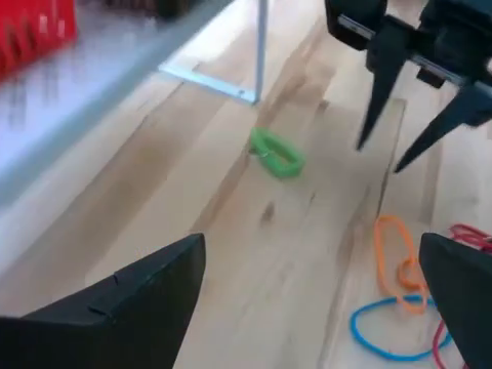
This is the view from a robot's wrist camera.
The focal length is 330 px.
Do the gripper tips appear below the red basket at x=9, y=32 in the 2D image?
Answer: yes
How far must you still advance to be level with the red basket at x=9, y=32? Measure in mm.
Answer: 42 mm
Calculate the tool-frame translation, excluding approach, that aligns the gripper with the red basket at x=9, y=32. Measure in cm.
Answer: left by 11.6 cm and up by 6.8 cm
